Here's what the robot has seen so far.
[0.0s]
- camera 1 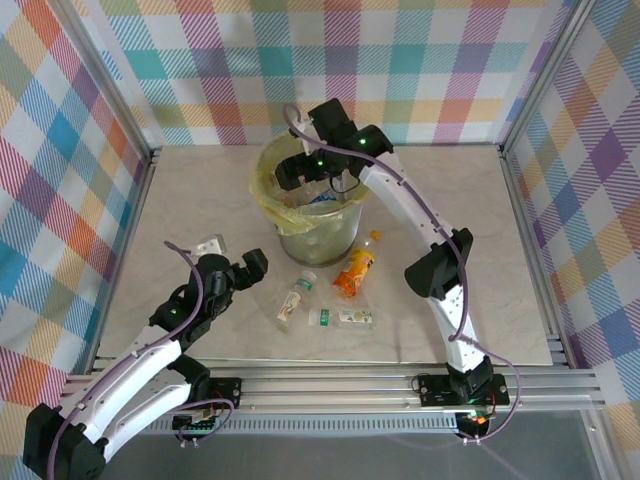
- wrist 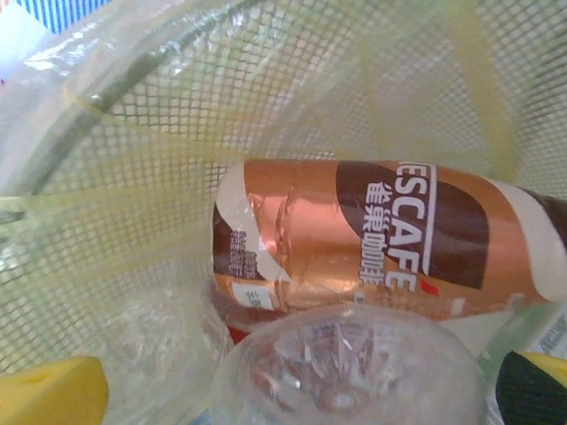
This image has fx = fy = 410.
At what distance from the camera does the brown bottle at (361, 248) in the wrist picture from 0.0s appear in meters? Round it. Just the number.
0.13

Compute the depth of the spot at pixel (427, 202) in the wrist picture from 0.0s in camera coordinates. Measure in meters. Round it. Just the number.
0.12

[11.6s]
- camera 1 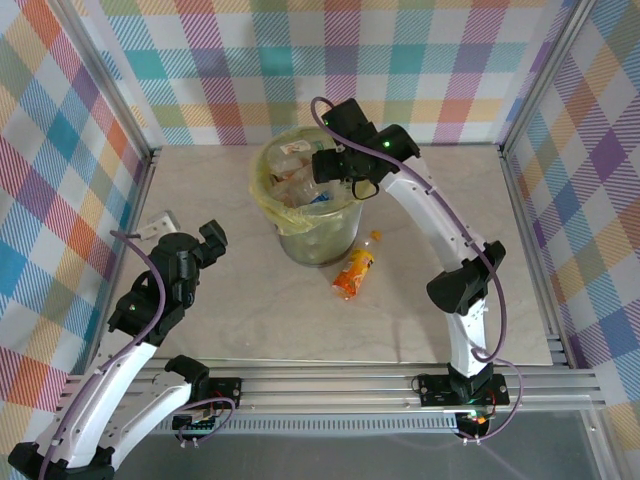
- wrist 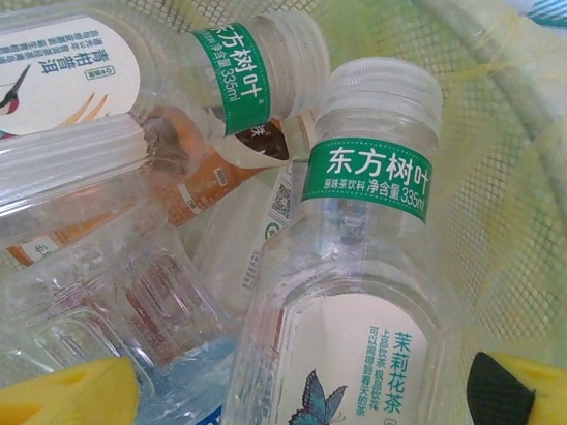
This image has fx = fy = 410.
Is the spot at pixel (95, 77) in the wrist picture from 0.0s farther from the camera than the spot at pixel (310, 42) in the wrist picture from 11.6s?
nope

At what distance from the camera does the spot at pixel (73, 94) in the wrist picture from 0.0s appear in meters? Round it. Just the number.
0.11

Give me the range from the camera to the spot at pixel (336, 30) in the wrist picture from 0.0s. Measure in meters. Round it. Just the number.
0.12

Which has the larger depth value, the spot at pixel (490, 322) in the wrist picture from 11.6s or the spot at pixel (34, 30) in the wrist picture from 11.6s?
spot at pixel (490, 322) in the wrist picture from 11.6s

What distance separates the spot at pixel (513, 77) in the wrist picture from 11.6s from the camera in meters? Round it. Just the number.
0.12

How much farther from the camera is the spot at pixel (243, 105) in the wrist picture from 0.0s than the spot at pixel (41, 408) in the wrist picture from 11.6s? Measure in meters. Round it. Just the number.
0.07

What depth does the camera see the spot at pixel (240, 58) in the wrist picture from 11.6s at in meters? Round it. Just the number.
0.14

